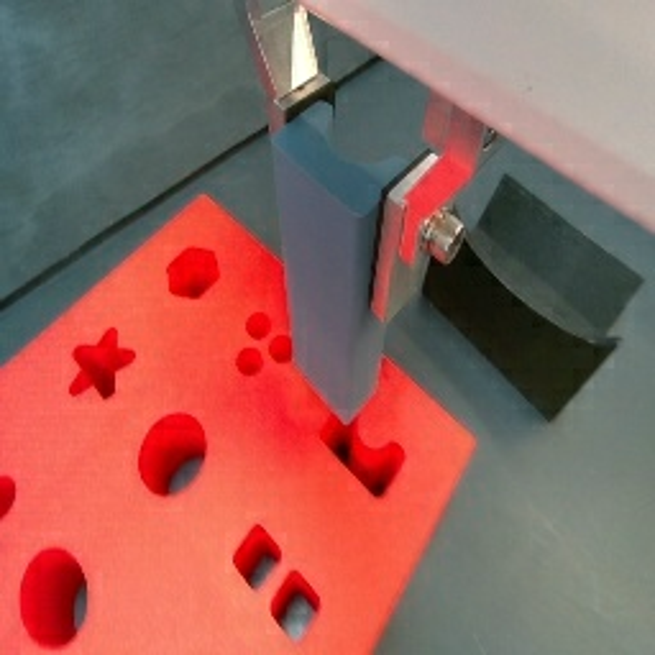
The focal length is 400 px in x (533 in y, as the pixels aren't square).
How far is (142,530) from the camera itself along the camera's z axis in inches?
7.71

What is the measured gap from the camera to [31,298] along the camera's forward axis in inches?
12.45

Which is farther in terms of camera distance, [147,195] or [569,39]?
[147,195]

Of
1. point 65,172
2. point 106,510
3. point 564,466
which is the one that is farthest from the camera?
point 65,172

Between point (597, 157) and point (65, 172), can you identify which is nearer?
point (597, 157)

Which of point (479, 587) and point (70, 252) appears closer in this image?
point (479, 587)

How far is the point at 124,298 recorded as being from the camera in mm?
257

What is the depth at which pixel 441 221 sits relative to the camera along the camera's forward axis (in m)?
0.104

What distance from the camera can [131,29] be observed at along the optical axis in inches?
13.33

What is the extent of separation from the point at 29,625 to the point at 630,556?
327 mm

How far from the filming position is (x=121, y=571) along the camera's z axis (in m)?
0.188

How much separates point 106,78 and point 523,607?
0.420 meters

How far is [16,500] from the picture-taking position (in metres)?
0.201

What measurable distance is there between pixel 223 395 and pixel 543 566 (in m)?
0.206

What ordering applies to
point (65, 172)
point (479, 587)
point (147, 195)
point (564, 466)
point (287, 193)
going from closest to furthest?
point (287, 193) < point (479, 587) < point (564, 466) < point (65, 172) < point (147, 195)

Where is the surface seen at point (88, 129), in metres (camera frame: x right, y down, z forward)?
(-0.192, -0.125, 0.328)

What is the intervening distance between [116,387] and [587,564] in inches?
11.45

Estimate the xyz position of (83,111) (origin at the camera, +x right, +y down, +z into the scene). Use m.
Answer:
(-0.194, -0.135, 0.326)

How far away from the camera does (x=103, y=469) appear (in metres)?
0.209

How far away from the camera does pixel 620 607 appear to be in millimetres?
230

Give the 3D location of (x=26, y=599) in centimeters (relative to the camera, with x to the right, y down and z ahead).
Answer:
(-13.7, 9.5, 18.6)

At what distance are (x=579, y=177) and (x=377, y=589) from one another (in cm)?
16.5

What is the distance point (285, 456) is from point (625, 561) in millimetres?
213
